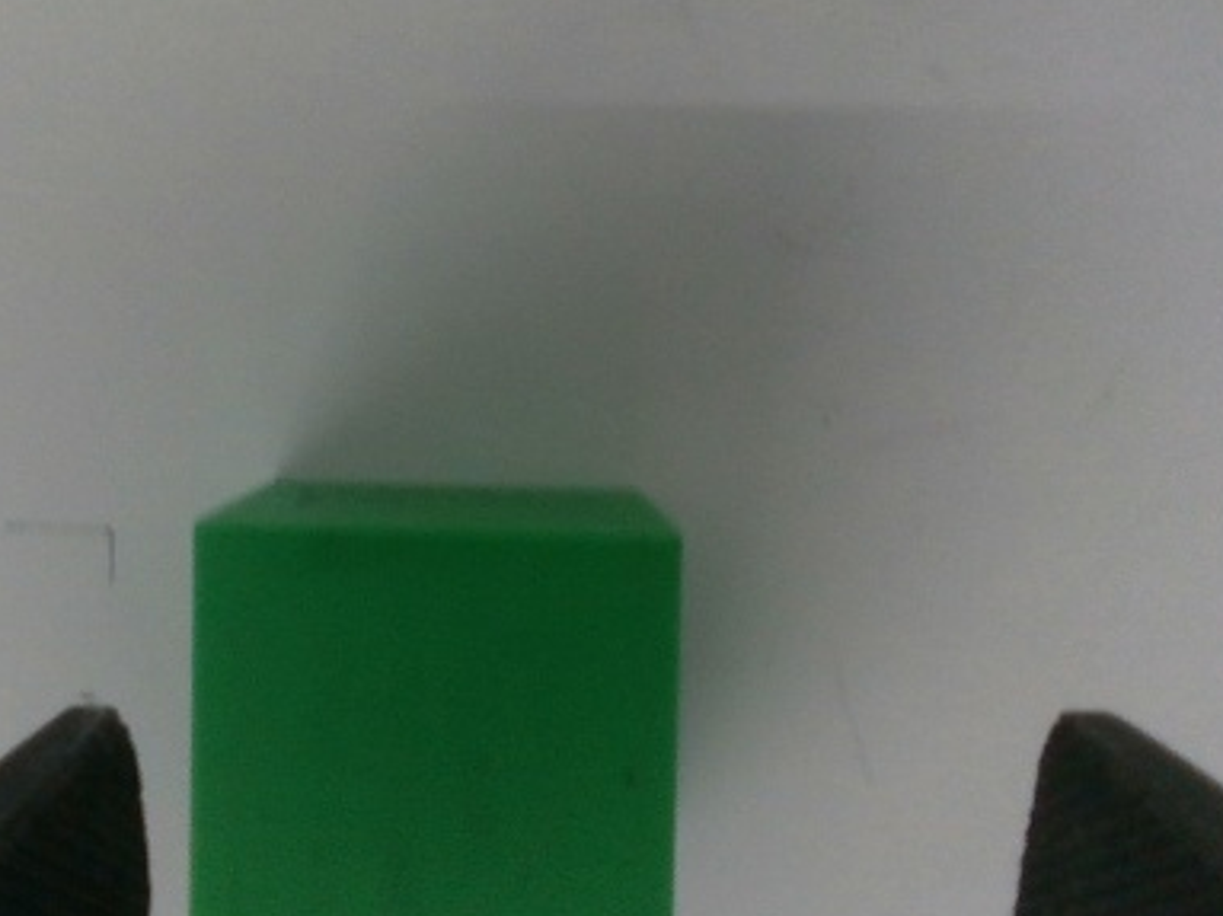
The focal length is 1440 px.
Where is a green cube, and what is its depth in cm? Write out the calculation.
Position in the image: (432, 754)
Edge pixels: (192, 744), (674, 752)
Apparent span = √((674 - 192)² + (752 - 744)²) = 482 px
Physical span ≈ 4.9 cm
Depth = focal length · physical span / apparent span = 1440 · 4.9 / 482 = 14.6 cm
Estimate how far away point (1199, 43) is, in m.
0.189
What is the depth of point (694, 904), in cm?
19.6
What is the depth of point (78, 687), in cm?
19.2
